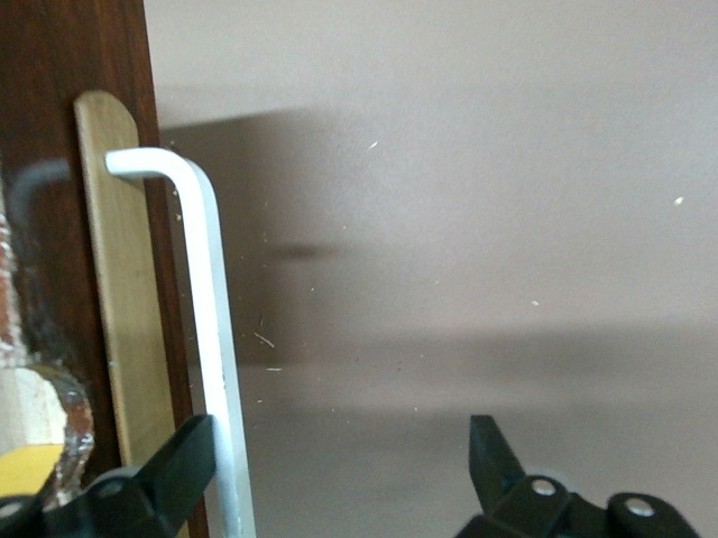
Query: Camera-to-pixel (x=493, y=309) range?
Options: 115 mm | 177 mm | 275 mm | 74 mm
Result: 275 mm
Query: Distance between the white handle at pixel (x=214, y=314) and pixel (x=493, y=309) please
Options: 896 mm | 188 mm | 317 mm | 533 mm
Result: 188 mm
Query: Compute the depth difference, pixel (x=678, y=434) minus the white handle at pixel (x=214, y=314).
Options: 809 mm | 235 mm | 436 mm | 126 mm
Result: 126 mm
Query: What's the camera's distance to pixel (x=620, y=150)?
Options: 156 mm | 257 mm | 422 mm | 694 mm
Result: 257 mm
Query: Camera distance of pixel (x=287, y=362)?
Options: 296 mm | 2098 mm | 569 mm | 1092 mm
Result: 296 mm
